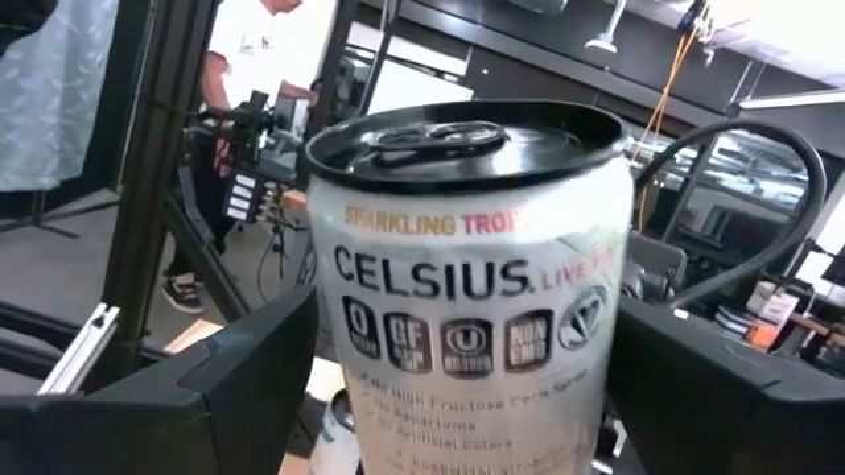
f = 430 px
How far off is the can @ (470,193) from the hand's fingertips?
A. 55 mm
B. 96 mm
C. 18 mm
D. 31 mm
A
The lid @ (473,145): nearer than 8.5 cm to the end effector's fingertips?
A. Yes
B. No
A
